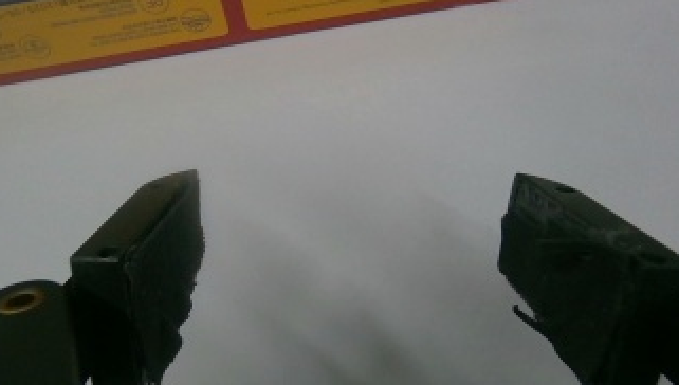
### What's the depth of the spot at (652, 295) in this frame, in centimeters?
7.0

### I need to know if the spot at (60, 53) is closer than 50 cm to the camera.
yes

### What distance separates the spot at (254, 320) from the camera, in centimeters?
14.9

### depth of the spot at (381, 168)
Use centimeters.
18.0

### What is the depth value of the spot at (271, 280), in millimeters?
156

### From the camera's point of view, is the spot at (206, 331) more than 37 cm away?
no

